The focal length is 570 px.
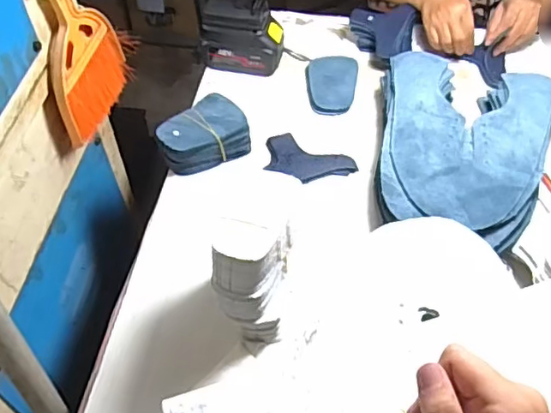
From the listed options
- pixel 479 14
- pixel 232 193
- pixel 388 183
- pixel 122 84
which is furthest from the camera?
pixel 479 14

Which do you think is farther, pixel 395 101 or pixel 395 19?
pixel 395 19

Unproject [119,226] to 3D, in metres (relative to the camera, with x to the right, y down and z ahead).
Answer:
(-0.255, 0.033, 0.947)

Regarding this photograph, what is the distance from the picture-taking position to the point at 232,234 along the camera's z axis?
0.67 m

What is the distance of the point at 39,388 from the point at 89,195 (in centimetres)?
34.3

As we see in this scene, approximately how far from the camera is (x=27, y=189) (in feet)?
2.18

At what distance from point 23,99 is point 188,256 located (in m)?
0.24

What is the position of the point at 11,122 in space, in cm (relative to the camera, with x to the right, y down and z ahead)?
(-27.1, -8.6, 60.1)

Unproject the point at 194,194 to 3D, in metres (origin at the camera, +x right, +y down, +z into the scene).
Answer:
(-0.098, -0.015, 0.704)

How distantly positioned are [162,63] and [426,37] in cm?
165.7

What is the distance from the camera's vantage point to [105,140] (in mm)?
883

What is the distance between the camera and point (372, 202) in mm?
699

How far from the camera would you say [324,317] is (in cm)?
57.1

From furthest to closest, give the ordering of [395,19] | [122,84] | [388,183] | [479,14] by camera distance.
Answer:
[479,14] > [395,19] > [122,84] > [388,183]

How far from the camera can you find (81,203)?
32.01 inches

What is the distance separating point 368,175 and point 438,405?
1.459 feet

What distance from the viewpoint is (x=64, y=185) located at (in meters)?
0.76

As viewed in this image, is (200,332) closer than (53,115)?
Yes

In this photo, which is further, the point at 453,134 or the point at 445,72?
the point at 445,72

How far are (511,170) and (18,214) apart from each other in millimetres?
562

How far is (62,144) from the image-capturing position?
0.73 m

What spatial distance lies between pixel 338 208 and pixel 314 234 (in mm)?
135

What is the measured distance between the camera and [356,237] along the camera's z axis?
55.6cm
